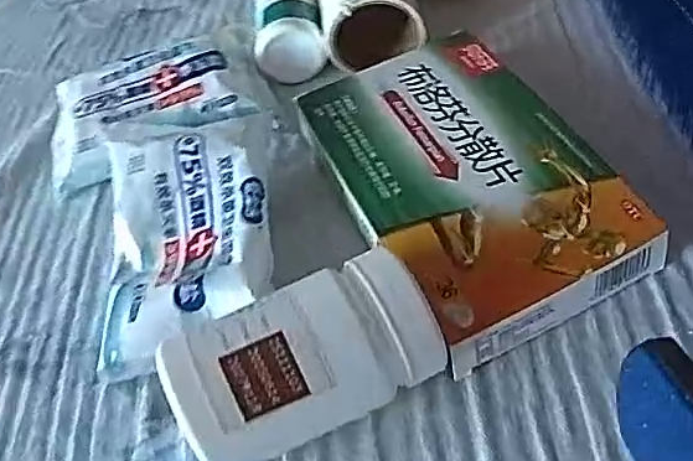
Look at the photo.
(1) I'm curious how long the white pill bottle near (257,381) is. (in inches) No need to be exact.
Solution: I'd put the white pill bottle near (257,381) at 4 inches.
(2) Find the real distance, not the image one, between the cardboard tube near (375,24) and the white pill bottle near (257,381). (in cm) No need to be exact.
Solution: Straight line: 19 centimeters.
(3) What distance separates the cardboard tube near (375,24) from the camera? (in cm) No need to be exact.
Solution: Depth: 37 centimeters.
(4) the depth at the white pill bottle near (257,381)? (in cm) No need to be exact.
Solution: 24 centimeters or so.
